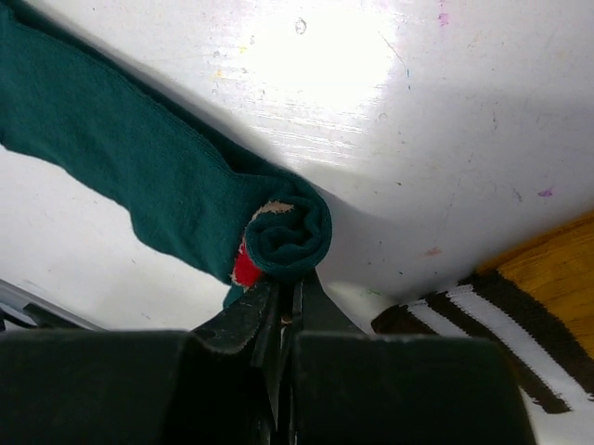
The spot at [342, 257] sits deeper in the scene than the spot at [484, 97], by 6.2cm.
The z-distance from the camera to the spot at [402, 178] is 11.6cm.
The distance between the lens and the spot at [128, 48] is 12.9cm.
